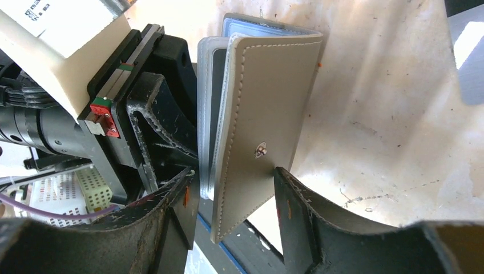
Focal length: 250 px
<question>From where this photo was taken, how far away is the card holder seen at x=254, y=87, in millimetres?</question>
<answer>~105 mm</answer>
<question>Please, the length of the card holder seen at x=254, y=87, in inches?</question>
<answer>~5.4 in</answer>
